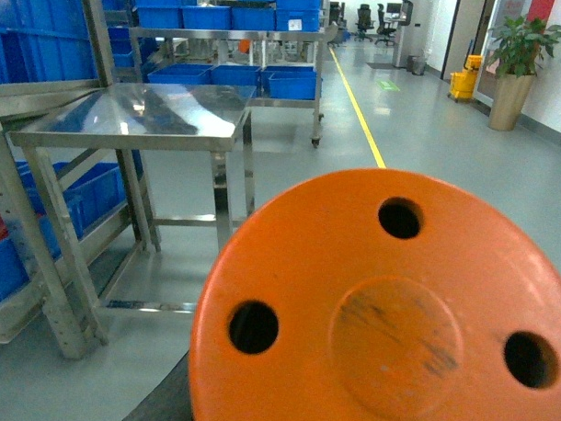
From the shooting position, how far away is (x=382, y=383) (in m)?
0.063

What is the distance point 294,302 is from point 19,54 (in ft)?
4.531

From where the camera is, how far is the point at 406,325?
2.67 inches

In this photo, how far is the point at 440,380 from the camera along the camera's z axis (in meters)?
0.063

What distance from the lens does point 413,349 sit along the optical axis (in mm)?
66

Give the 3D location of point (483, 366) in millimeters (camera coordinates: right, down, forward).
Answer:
(36, 27, 63)

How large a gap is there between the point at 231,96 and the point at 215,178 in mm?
452

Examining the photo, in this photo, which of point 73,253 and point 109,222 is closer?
point 73,253

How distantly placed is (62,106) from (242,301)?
4.278 feet

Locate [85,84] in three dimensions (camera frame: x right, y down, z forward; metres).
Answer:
(-0.700, -0.454, 1.337)

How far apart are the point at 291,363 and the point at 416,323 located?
2.4cm

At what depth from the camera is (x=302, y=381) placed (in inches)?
2.56

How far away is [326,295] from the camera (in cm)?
7.3

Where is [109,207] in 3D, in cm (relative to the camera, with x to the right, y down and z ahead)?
(-77.2, -1.4, 167.9)

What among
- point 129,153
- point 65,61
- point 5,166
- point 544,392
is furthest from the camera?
point 129,153

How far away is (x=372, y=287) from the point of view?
0.072 meters

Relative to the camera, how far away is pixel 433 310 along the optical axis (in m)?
0.069

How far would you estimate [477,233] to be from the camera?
0.248ft

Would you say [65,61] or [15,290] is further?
[65,61]

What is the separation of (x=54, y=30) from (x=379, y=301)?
1.487 metres

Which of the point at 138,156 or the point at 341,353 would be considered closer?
the point at 341,353

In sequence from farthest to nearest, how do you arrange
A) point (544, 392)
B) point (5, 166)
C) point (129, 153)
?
point (129, 153) → point (5, 166) → point (544, 392)

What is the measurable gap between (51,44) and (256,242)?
4.721ft
